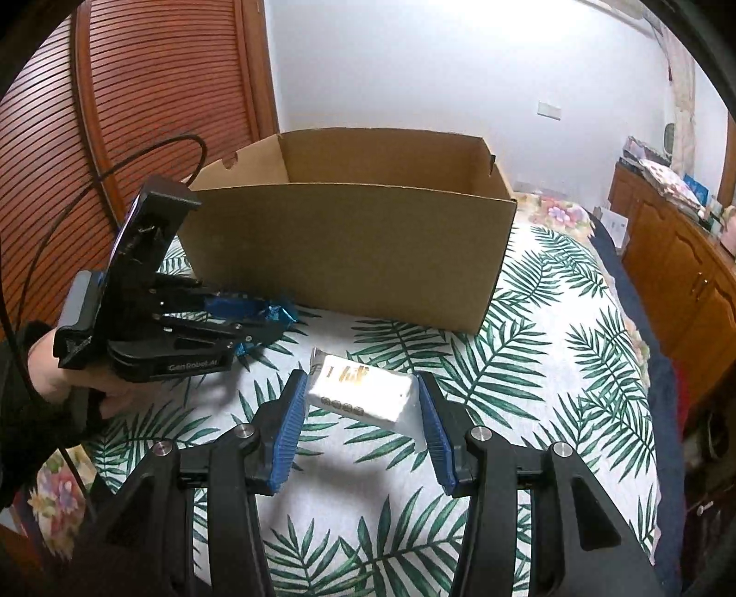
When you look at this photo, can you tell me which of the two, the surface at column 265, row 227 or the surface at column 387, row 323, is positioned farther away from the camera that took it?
The surface at column 387, row 323
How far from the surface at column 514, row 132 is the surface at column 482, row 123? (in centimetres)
23.4cm
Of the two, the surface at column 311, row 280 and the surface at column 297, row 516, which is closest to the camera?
The surface at column 297, row 516
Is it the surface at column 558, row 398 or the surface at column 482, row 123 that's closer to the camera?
The surface at column 558, row 398
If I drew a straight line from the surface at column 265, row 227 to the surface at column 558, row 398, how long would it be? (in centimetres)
27.1cm
